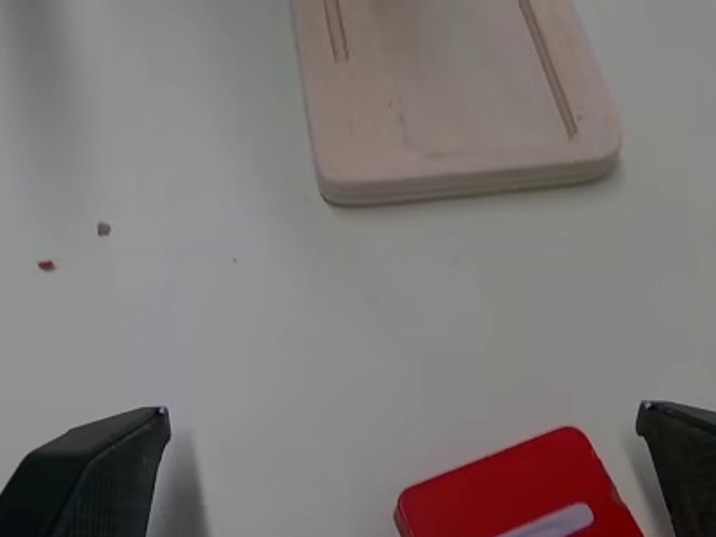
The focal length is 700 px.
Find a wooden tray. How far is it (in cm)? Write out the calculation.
Position in the image: (455, 82)
Edge pixels: (302, 73), (586, 43)
Size in pixels = √((586 - 302)² + (73 - 43)²) = 286 px
True size ≈ 6.4 cm
Depth = focal length × true size / size in pixels = 700 × 6.4 / 286 = 15.7 cm
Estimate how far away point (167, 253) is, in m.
0.134
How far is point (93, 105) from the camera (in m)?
0.151
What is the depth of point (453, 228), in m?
0.139
